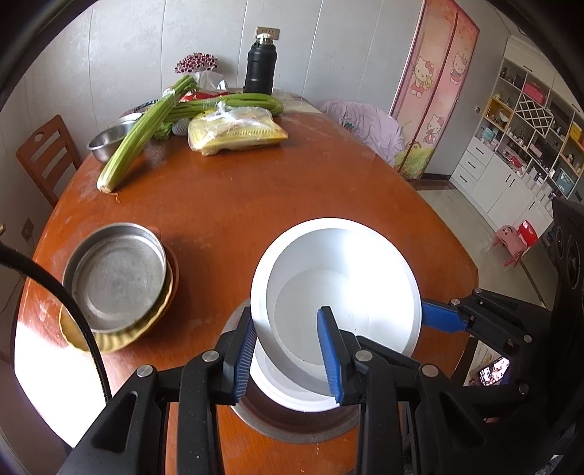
Estimate depth: the yellow packet near x=237, y=135. Answer in centimetres. Format: JSON Answer: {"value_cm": 40.9}
Work out whether the orange table near x=255, y=190 or pixel x=456, y=399 is the more distant one. Format: JSON Answer: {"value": "orange table near x=255, y=190"}
Check whether the distance from the camera to the black flask near x=260, y=65 exceeds 100 centimeters. Format: JSON Answer: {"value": false}
Is it the case that the yellow plate near x=109, y=341 is closer to the camera than the cloth-draped chair near x=369, y=124? Format: JSON Answer: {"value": true}
What's the depth of the white bowl near x=343, y=277 in this frame (centimetres)? Format: JSON Answer: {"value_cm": 17.1}
How far back from the lens is pixel x=339, y=130 (centimetres)? Format: JSON Answer: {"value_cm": 62.9}
please estimate depth for the shallow steel pan near x=116, y=277
Answer in centimetres. Format: JSON Answer: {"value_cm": 19.9}
